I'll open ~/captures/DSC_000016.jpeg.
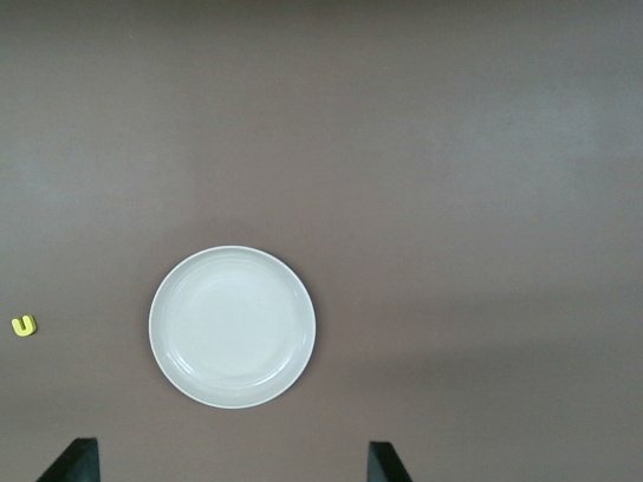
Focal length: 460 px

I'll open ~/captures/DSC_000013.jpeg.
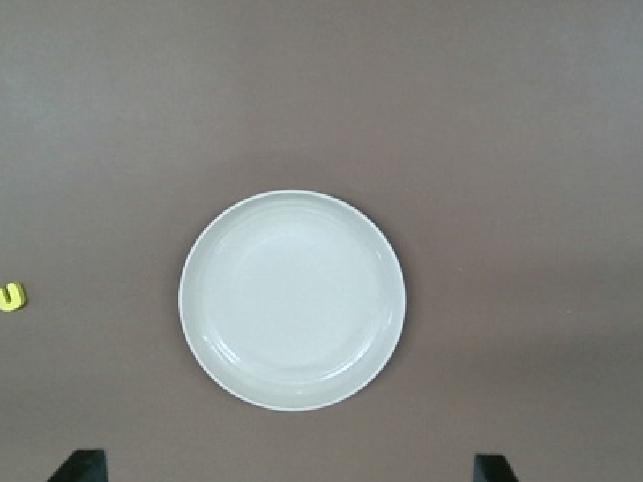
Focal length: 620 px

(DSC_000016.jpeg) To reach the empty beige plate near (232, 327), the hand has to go left.
